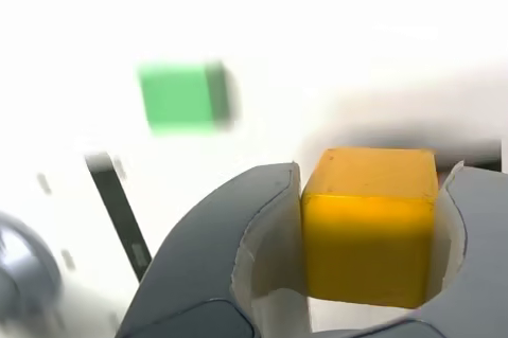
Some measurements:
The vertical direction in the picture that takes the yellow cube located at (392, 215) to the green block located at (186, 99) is up.
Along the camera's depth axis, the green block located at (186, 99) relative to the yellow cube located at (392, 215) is farther.
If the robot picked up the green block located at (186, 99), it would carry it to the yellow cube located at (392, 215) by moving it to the right in the frame.
